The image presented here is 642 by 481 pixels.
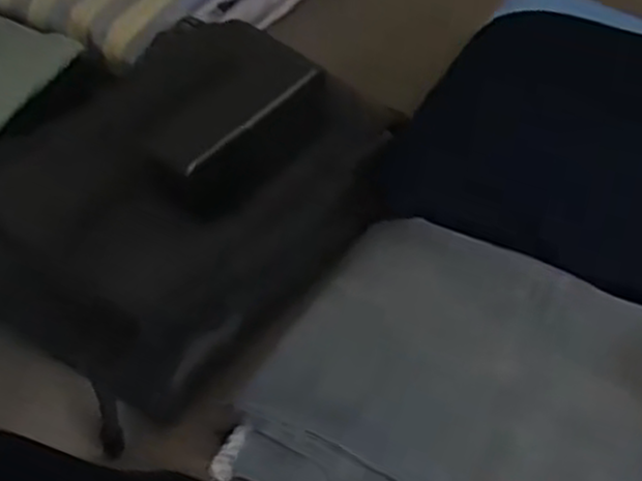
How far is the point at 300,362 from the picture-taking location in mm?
506

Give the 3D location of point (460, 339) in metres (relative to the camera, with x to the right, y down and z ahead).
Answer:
(0.089, 0.064, 0.504)

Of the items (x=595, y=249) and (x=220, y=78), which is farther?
(x=220, y=78)

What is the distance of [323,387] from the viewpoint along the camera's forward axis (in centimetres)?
49.4

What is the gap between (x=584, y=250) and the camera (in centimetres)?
49.1

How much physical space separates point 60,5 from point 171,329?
0.43 meters

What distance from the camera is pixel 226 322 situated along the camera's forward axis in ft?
1.83

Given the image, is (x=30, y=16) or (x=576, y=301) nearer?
(x=576, y=301)

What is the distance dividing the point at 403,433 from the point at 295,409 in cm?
6.5

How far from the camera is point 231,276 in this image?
56.1 centimetres

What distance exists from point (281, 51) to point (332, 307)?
0.862 ft

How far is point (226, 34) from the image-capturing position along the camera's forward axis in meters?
0.69

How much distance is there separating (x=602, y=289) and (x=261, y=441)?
229 millimetres

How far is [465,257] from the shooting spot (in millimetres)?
538

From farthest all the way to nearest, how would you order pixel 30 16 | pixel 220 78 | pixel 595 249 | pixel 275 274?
pixel 30 16 > pixel 220 78 > pixel 275 274 > pixel 595 249

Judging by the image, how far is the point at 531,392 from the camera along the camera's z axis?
46.5 cm

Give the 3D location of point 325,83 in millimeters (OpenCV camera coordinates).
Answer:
(5, -111, 587)

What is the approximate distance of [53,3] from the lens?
0.84 meters

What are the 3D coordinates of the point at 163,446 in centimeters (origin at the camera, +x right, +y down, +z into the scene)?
(-9.9, 13.3, 53.4)

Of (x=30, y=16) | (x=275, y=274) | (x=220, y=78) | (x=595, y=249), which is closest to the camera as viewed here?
(x=595, y=249)

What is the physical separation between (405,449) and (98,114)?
0.43 metres

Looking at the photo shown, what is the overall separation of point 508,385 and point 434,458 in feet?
0.21
